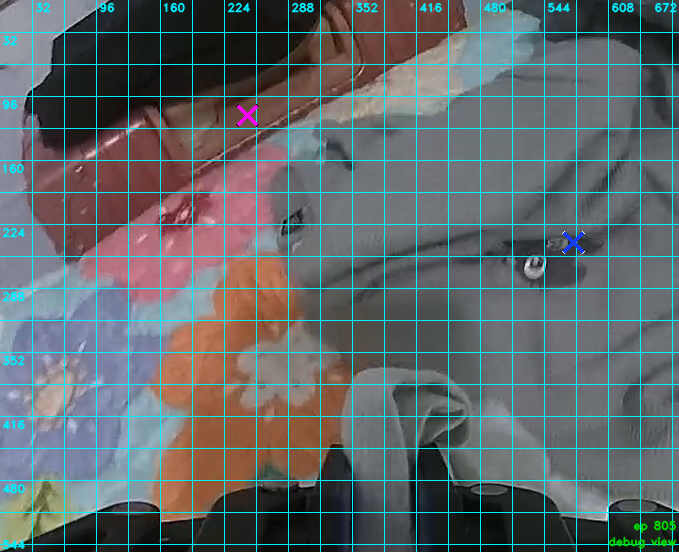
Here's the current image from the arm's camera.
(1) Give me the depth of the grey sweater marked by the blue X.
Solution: 29.4 cm
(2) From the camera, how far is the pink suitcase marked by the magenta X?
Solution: 55.2 cm
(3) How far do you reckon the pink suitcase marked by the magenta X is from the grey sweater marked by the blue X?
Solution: 33.8 cm
